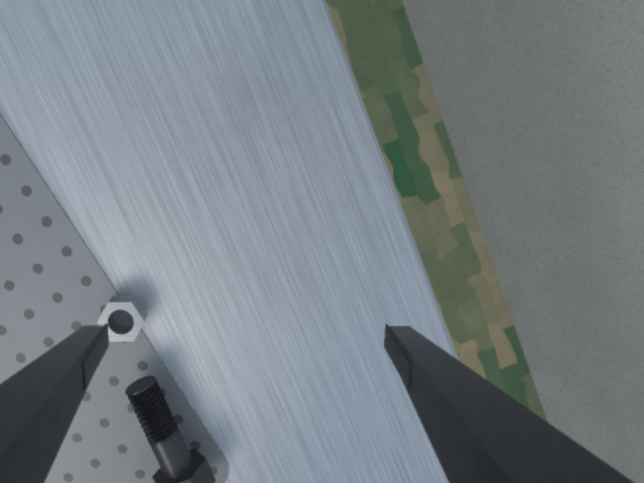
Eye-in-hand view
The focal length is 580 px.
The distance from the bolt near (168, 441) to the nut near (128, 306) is 6.6 cm.
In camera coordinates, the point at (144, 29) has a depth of 24.2 cm.
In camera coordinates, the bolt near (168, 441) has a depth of 26.4 cm.
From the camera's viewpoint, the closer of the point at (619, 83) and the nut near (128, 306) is the nut near (128, 306).
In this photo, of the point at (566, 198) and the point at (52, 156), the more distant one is the point at (566, 198).
